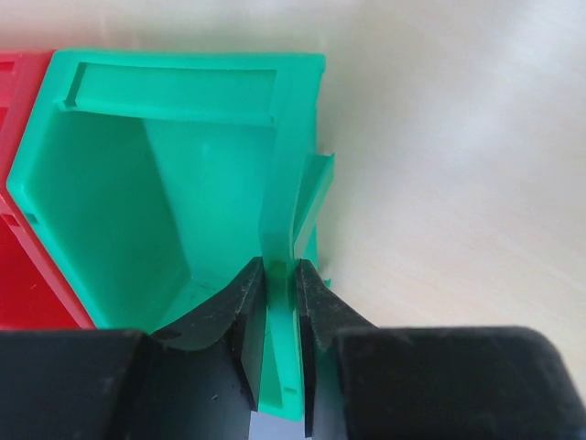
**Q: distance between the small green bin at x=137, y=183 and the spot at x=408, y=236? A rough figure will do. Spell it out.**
Sixteen centimetres

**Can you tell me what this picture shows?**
A dark two-fingered gripper is at the edge of a green plastic bin, with a red bin beside it, on a pale surface.

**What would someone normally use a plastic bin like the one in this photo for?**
It is normally used for storing and sorting small items.

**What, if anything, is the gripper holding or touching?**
The edge of the green bin

